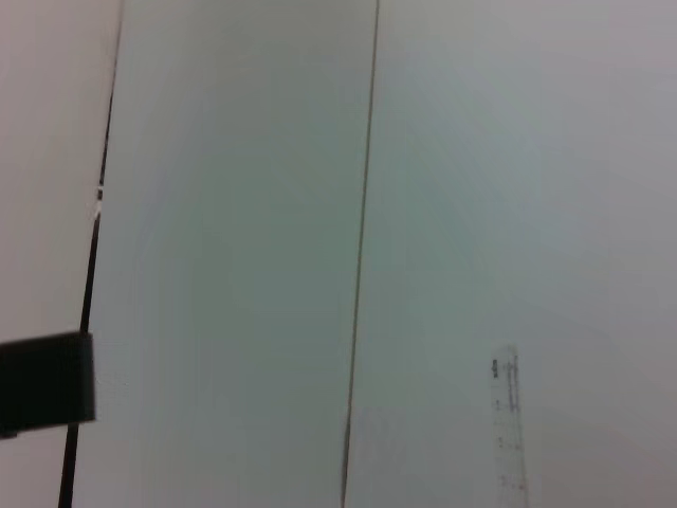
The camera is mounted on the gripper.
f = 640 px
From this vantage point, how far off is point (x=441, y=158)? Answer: 0.438 m.
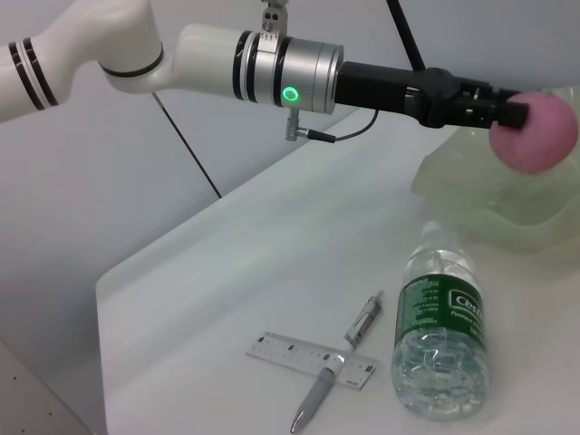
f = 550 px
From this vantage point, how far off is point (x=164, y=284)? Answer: 0.726 m.
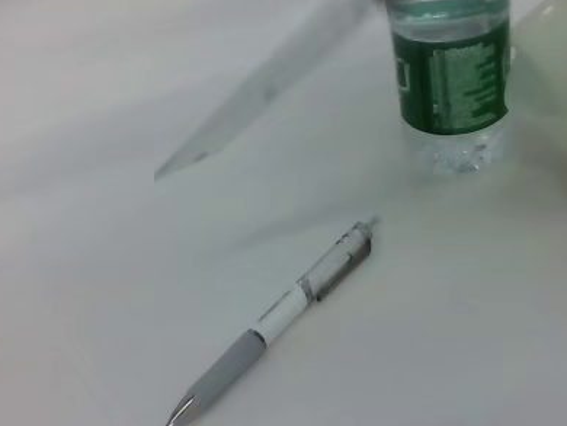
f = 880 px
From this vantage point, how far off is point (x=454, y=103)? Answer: 0.430 m.
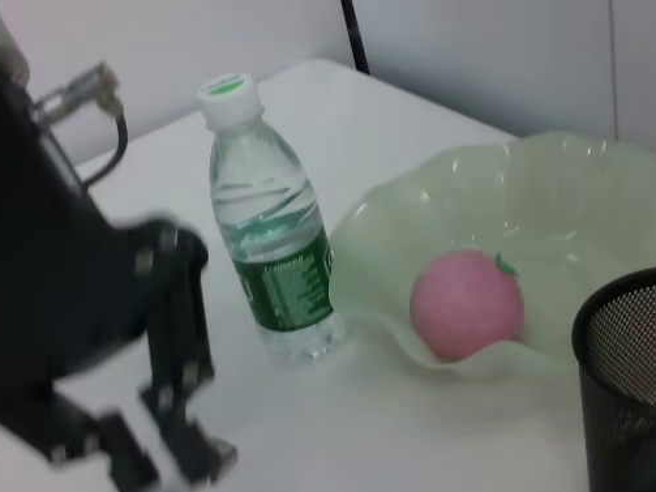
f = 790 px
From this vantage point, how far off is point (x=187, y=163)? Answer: 0.771 m.
